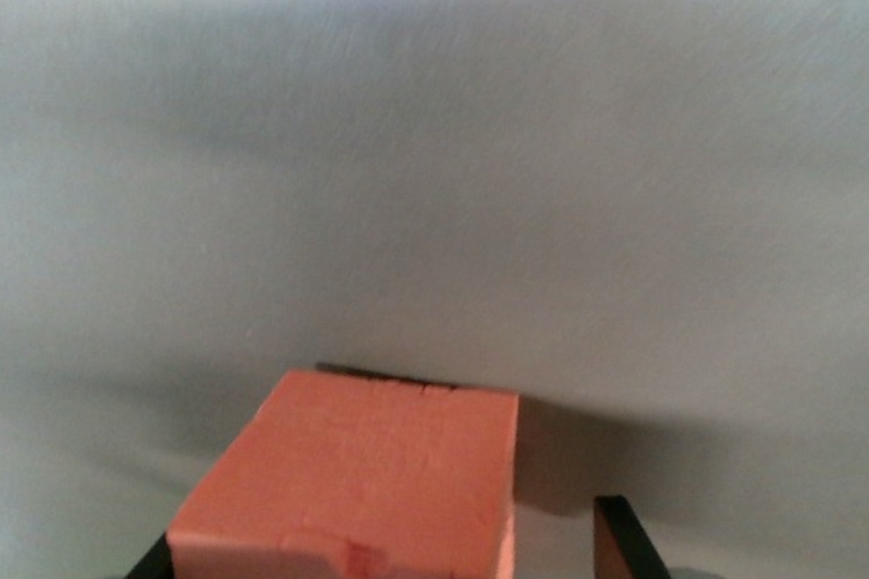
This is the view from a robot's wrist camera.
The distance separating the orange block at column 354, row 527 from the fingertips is 0.055 m.
